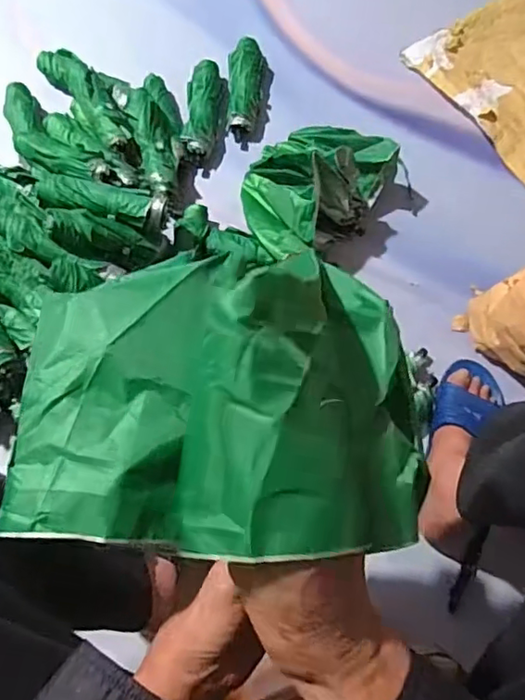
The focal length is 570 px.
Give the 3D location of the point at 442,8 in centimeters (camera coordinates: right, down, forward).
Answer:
(45.6, -86.6, 143.0)

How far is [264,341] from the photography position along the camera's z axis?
0.928 ft

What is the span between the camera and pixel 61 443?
333 mm

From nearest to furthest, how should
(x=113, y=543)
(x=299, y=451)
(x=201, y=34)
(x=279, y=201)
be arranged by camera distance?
(x=299, y=451) → (x=113, y=543) → (x=279, y=201) → (x=201, y=34)

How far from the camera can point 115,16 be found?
1.29 metres

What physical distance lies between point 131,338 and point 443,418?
640mm

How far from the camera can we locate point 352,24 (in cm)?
147.6

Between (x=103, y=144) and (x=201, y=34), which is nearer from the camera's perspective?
(x=103, y=144)

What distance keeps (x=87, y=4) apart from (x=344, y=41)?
2.150 feet

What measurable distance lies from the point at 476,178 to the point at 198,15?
694mm

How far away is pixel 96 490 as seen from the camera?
1.055 ft

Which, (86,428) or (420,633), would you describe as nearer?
(86,428)

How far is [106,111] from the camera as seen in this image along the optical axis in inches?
38.39

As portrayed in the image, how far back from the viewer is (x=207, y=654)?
35.1 cm

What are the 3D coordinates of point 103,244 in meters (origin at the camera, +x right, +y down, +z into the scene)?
(-0.245, -0.162, 0.877)

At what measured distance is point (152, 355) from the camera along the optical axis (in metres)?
0.36

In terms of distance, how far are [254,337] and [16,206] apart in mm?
753

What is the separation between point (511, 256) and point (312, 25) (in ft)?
2.93

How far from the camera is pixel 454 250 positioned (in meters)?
1.01

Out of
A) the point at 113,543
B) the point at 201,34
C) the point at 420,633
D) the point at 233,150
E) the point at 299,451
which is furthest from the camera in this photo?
the point at 201,34

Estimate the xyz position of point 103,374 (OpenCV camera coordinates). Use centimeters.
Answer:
(-9.6, 1.5, 34.6)

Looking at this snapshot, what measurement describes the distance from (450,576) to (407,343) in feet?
1.18
